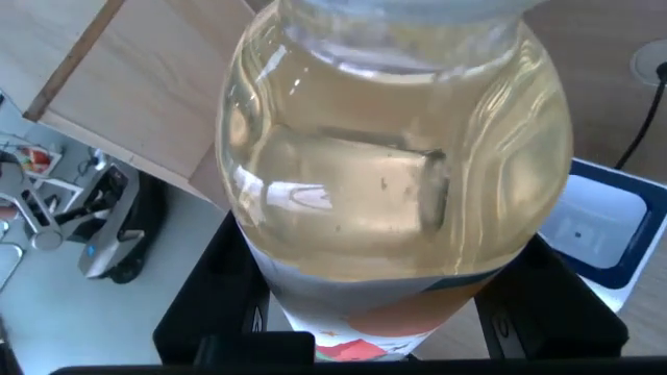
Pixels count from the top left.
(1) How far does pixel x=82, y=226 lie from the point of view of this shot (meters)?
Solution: 1.61 meters.
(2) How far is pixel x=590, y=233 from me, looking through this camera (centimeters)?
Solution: 28 centimeters.
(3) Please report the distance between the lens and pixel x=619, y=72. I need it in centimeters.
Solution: 38 centimeters.
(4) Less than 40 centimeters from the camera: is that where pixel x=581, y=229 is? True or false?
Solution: True.
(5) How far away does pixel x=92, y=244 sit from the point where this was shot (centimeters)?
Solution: 160 centimeters.
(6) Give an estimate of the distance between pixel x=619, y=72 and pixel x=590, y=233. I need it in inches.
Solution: 9 inches.
